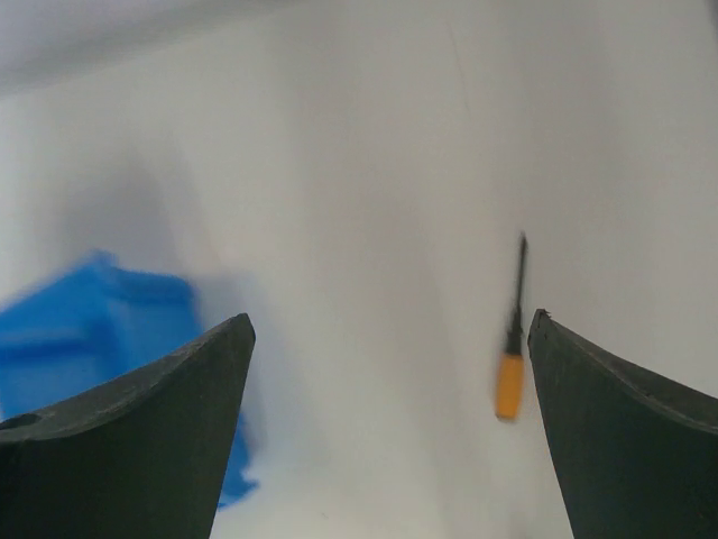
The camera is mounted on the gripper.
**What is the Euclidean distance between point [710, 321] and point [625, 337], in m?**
0.069m

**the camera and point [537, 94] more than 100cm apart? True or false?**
false

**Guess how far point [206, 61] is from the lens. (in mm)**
512mm

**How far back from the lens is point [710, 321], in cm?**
37.9cm

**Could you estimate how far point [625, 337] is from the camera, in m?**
0.397m

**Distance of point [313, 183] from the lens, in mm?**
477mm

